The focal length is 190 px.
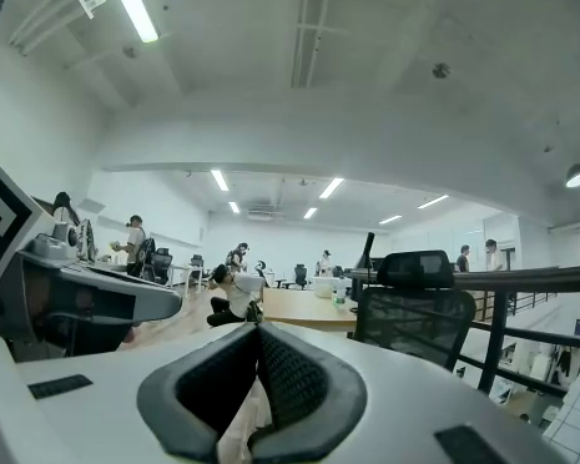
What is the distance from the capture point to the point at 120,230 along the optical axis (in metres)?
2.504

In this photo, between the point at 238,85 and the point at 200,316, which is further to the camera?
the point at 200,316

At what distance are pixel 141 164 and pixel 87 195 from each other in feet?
3.363

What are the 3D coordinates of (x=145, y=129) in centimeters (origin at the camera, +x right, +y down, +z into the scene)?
(-191.5, -142.3, 190.1)

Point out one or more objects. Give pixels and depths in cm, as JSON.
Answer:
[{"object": "black chair", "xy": [419, 302], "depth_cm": 72.2}]

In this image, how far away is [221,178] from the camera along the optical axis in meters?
3.816

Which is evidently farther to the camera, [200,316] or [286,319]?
[200,316]

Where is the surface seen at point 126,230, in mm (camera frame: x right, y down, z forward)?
(-2959, -23, 2675)

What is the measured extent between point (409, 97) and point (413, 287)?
2.911m

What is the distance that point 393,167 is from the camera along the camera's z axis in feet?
7.415

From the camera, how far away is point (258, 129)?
2069 millimetres

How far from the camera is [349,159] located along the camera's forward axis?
7.170ft

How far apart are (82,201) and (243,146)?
2.318 metres

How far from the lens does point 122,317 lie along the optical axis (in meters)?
0.102

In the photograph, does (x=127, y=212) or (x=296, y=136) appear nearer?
(x=296, y=136)

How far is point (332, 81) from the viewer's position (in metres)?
2.189

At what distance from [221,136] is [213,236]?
410.4cm

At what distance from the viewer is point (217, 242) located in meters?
5.574
